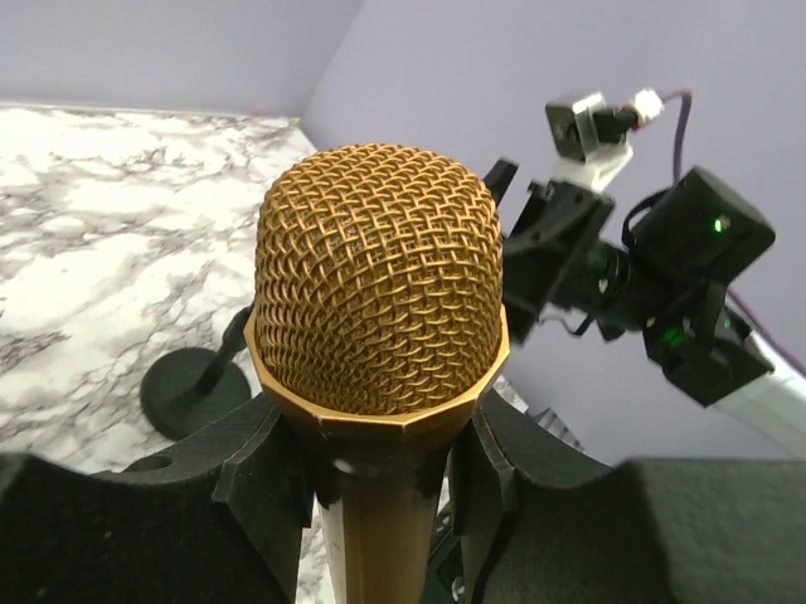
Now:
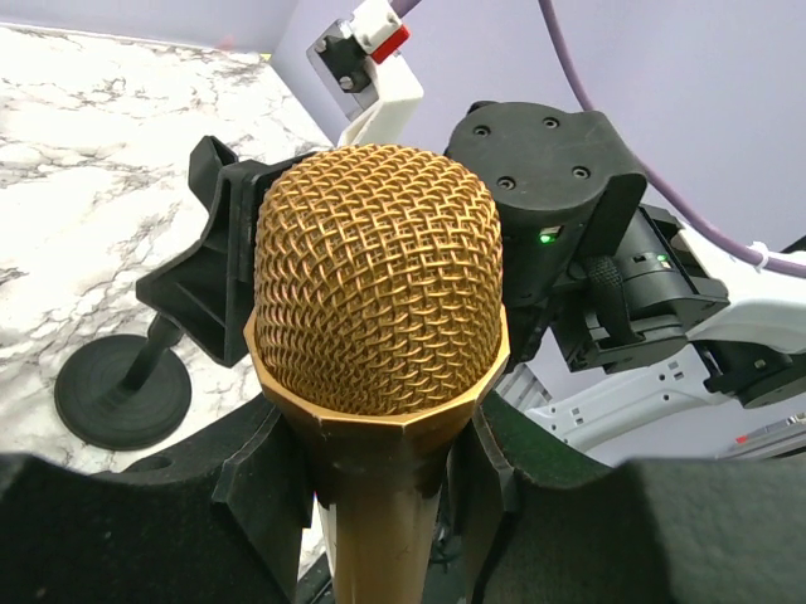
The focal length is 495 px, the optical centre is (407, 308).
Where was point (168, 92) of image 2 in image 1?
[203, 159]
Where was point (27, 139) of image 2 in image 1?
[74, 210]
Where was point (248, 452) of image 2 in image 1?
on the gripper
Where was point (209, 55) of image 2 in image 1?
[242, 123]
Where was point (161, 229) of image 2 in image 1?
[194, 290]
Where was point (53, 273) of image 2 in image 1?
[92, 336]
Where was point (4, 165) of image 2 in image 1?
[53, 235]
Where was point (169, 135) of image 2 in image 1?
[203, 199]
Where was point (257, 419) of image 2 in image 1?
on the gripper
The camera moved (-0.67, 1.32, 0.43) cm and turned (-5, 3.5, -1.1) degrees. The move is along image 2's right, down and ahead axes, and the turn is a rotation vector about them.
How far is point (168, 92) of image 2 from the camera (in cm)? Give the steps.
In image 1: (203, 159)
Lens distortion: small
Corrected for the turn = (203, 159) rotated by (5, -3.5, 1.1) degrees = (163, 101)
Shift in y = 101 - 92 = 9 px, too small to triangulate
Depth: about 69.7 cm
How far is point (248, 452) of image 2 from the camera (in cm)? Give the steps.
In image 1: it moves with the camera, so can't triangulate
Depth: about 7.7 cm
